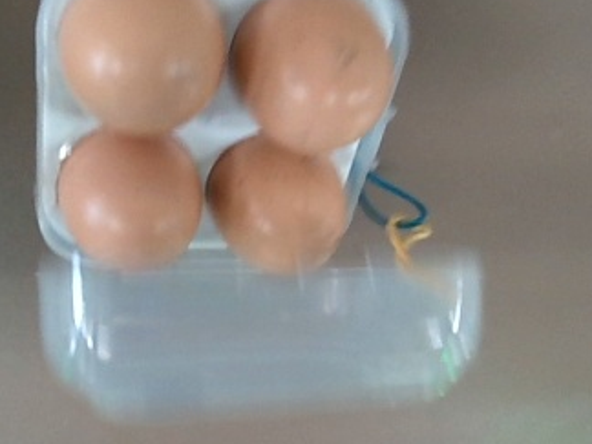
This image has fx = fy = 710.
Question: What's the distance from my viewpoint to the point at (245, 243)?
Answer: Somewhere near 21.6 cm.

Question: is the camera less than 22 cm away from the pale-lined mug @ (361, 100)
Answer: This image doesn't seem to have a pale-lined mug in it.

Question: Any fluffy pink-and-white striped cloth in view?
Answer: Nope.

